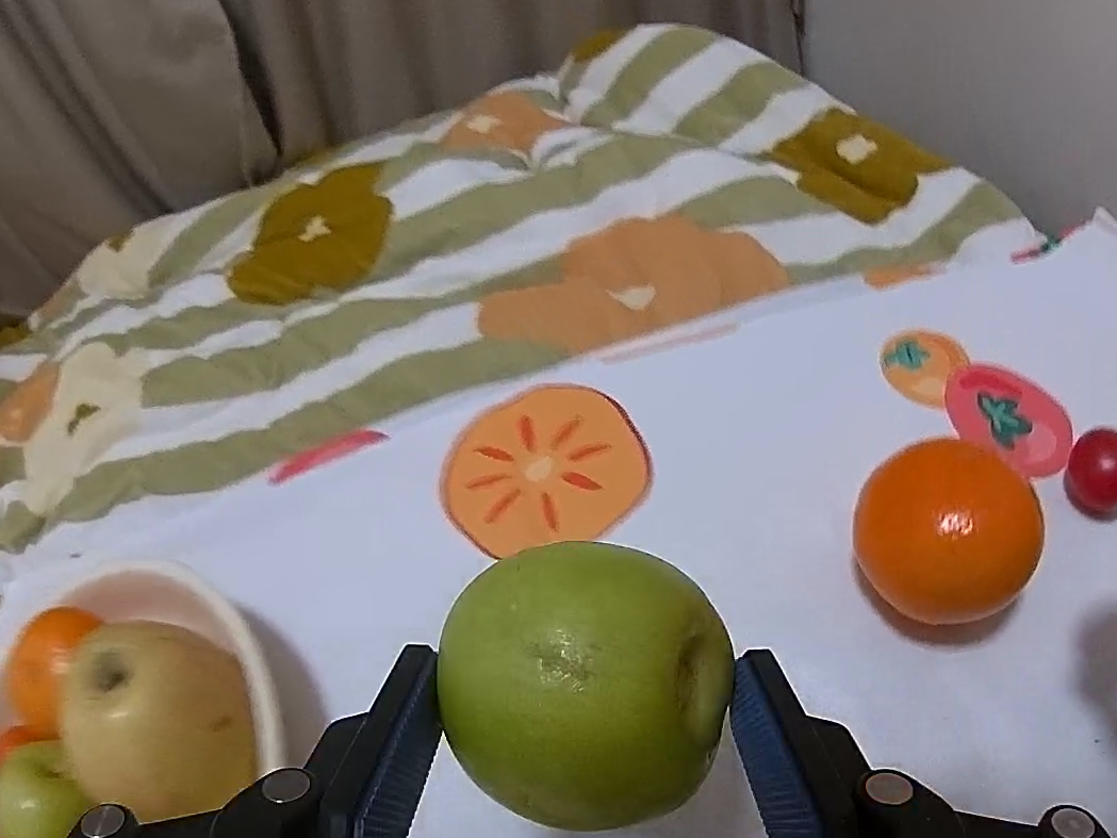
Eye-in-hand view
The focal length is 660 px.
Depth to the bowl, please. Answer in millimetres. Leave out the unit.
213
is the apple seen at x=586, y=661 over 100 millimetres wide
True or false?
False
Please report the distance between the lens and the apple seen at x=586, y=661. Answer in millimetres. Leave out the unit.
95
